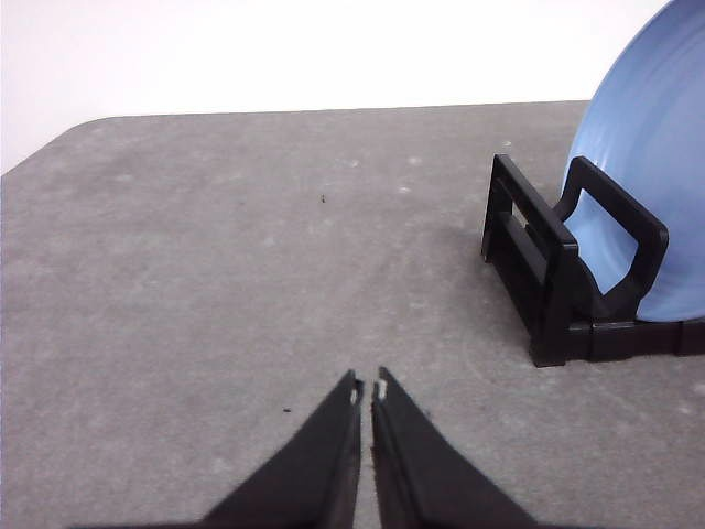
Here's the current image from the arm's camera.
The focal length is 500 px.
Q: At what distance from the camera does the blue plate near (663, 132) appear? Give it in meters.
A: 0.328
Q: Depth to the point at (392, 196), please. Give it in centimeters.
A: 46.4
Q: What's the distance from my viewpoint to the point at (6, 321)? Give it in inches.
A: 12.8
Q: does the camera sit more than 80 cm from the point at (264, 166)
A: no
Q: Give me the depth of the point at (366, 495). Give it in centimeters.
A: 22.1
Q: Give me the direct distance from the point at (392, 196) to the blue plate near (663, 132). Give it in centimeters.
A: 21.9
